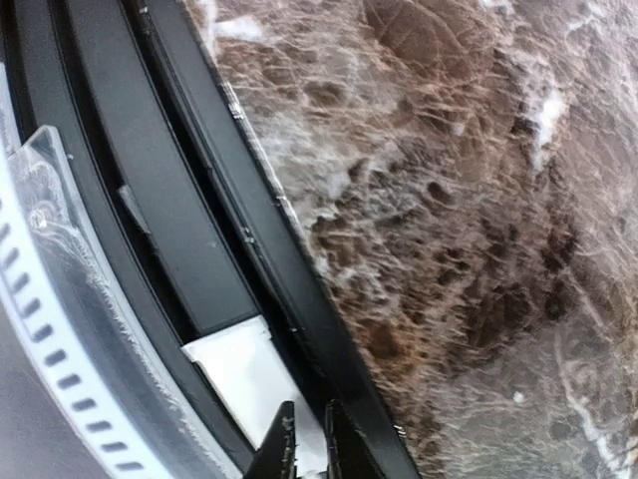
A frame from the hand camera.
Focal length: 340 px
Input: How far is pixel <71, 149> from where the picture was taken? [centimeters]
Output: 9.2
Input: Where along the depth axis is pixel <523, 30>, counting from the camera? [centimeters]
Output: 7.5
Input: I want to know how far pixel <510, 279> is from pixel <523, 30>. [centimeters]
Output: 7.5
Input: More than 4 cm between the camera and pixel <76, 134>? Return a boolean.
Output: true
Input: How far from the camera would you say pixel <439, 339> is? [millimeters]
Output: 91
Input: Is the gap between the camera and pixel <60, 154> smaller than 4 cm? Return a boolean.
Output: false
